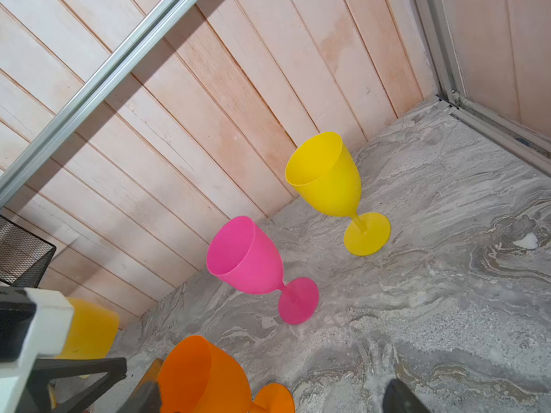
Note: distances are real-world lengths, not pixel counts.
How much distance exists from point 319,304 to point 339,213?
0.458 ft

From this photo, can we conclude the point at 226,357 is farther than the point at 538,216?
No

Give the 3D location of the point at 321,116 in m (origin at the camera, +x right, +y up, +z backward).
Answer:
(0.086, 0.157, -0.597)

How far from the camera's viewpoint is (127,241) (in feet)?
2.183

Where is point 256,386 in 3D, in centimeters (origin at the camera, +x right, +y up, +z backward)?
(-2.9, -25.0, -44.8)

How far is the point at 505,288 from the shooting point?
1.110 feet

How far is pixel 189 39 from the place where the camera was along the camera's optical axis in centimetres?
49.1

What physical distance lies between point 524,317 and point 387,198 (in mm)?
236

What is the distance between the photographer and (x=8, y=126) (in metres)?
0.507

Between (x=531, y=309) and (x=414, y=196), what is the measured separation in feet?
0.661

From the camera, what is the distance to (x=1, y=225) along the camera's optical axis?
0.534 m

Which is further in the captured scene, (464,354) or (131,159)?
(131,159)

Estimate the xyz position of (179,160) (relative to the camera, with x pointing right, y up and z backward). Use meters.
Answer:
(-0.183, 0.080, -0.593)

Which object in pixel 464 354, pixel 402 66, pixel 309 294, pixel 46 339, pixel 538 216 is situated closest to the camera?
pixel 46 339

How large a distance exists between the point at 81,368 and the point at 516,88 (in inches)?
24.24

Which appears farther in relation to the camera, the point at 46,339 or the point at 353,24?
the point at 353,24

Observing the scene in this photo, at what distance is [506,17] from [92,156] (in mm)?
652

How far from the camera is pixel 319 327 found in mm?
444

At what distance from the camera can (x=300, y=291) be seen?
499 mm

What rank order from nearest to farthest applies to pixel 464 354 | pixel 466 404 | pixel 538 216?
pixel 466 404 → pixel 464 354 → pixel 538 216

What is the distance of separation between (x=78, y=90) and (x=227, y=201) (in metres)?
0.311

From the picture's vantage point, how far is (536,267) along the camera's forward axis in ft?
1.090

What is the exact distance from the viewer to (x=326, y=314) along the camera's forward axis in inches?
17.70
